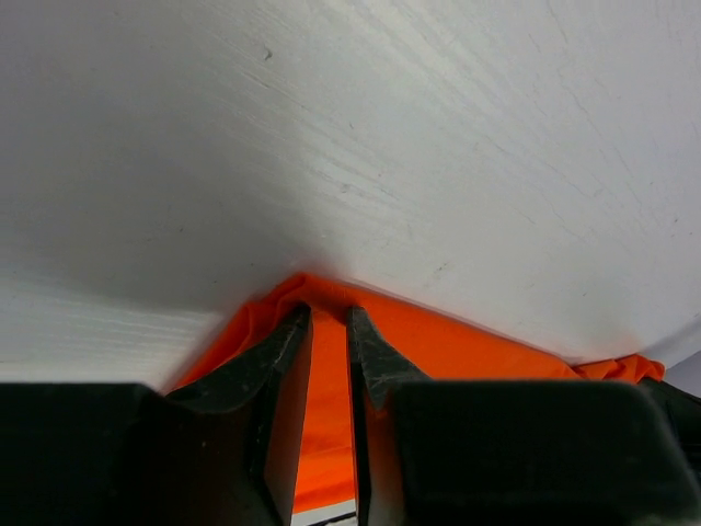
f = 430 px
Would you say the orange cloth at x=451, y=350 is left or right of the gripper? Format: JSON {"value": "right"}
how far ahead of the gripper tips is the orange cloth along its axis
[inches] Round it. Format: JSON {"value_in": 1}
